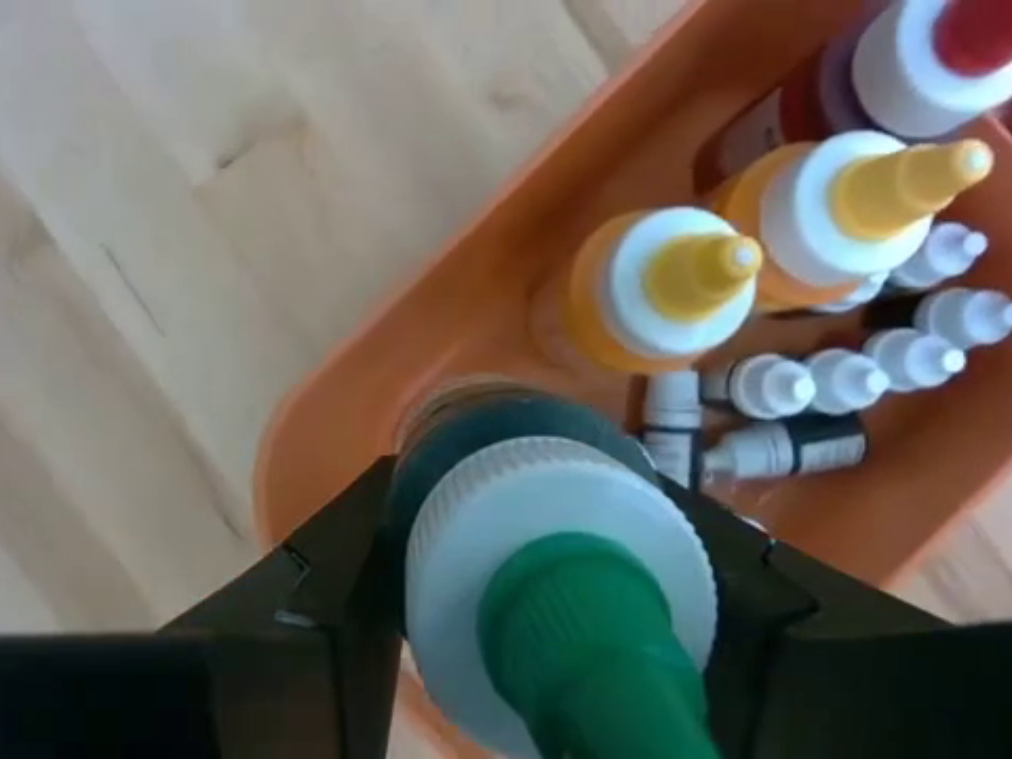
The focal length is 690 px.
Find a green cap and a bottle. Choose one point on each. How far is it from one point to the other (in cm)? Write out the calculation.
Green cap: pixel (591, 667), depth ≈ 5.2 cm
Bottle: pixel (648, 298), depth ≈ 12.2 cm
Offset in the image plane ≈ 4.3 cm
Depth offset = 12.2 − 5.2 = 7.0 cm
Distance = √(offset in the image plane² + depth offset²) = √(4.3² + 7.0²) = 8.2 cm
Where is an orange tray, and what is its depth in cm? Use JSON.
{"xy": [863, 515], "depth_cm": 19.7}
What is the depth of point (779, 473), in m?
0.207
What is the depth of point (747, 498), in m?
0.220
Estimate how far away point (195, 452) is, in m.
0.221
